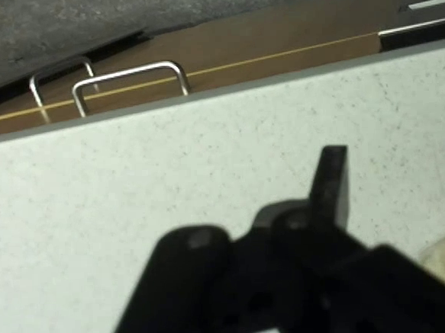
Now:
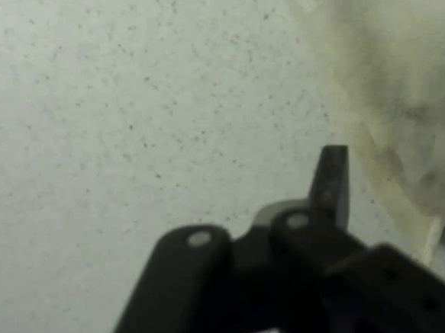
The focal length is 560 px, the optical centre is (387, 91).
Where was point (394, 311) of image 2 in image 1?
on the gripper
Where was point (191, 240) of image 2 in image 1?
on the gripper
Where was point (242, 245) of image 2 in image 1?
on the gripper
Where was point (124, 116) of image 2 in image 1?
out of view
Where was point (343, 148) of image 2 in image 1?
on the gripper
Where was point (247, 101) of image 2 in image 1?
out of view
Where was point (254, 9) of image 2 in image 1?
out of view
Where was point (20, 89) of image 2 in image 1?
out of view
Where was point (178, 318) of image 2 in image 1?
on the gripper
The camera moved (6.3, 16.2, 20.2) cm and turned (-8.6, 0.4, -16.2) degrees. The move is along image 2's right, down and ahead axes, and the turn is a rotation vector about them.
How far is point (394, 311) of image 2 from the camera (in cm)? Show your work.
In image 1: it moves with the camera, so can't triangulate
Depth by eye ≈ 8.4 cm
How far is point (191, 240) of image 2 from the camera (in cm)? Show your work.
In image 1: it moves with the camera, so can't triangulate
Depth by eye ≈ 10.6 cm
